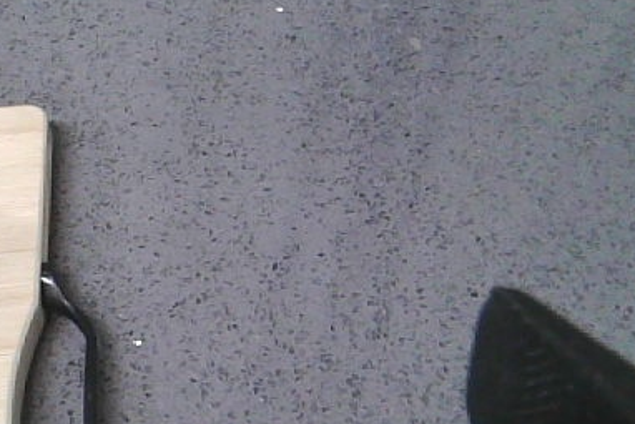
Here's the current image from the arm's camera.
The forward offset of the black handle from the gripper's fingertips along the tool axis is 16.4 centimetres.
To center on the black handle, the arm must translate left.
